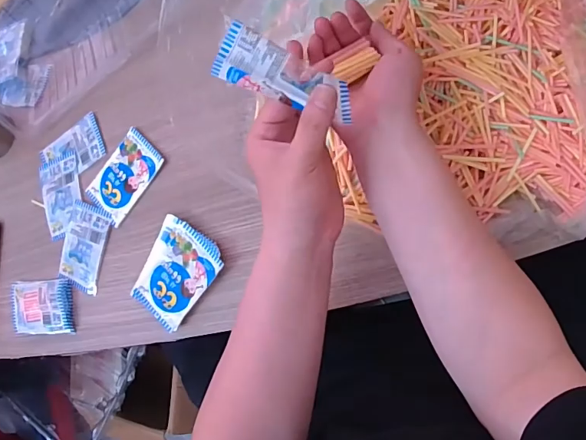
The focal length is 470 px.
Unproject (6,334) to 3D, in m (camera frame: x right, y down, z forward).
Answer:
(-0.409, 0.170, 0.567)

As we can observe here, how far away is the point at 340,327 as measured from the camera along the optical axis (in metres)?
0.572

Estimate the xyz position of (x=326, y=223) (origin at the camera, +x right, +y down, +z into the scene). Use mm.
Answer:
(25, 2, 351)

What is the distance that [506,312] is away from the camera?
318mm

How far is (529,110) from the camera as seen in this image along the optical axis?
0.419m

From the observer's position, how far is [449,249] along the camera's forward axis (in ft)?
1.104

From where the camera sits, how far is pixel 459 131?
1.441 feet

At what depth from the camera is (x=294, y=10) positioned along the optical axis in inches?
18.90

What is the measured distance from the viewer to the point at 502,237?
429mm

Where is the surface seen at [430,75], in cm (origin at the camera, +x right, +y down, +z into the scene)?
(13.7, -14.3, 44.3)

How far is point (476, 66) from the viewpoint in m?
0.416

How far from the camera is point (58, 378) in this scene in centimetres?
92.5
